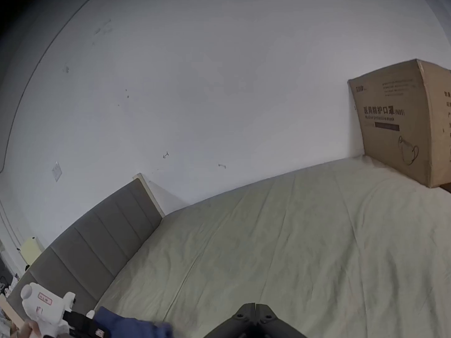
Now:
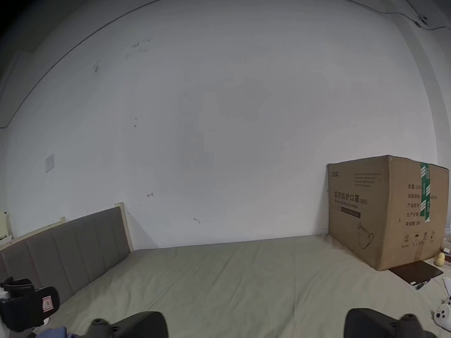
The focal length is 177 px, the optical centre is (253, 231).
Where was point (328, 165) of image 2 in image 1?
[349, 81]
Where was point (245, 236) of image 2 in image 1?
[277, 170]
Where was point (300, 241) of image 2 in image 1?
[338, 165]
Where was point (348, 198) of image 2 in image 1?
[381, 111]
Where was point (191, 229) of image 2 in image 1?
[218, 176]
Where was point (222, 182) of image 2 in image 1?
[238, 119]
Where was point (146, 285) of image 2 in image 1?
[185, 244]
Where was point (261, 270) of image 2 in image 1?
[305, 199]
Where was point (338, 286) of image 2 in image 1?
[394, 205]
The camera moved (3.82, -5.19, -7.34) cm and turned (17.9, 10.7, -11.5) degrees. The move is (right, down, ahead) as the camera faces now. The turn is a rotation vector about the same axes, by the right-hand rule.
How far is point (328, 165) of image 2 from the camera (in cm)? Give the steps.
Same point in image 1: (349, 81)
Lens distortion: too large to triangulate
Depth by eye ≈ 109.5 cm
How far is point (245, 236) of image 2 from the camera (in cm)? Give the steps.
Same point in image 1: (277, 170)
Lens distortion: small
Corrected for the turn = (277, 170) rotated by (-17.9, -10.7, 11.5) degrees = (249, 230)
Shift in y = 230 - 236 = -6 px, too small to triangulate
Depth by eye ≈ 121.1 cm
